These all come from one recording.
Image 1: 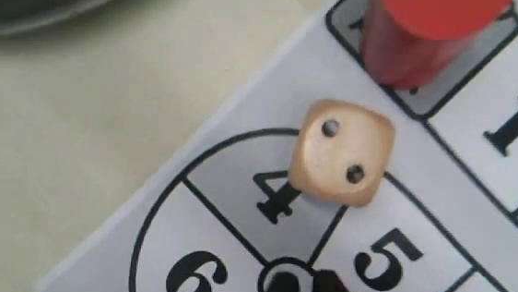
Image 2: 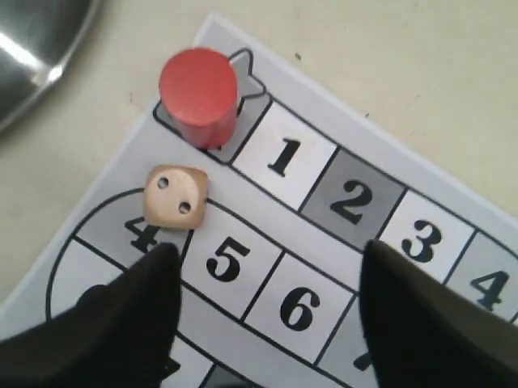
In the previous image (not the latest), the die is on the right.
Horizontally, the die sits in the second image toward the left.
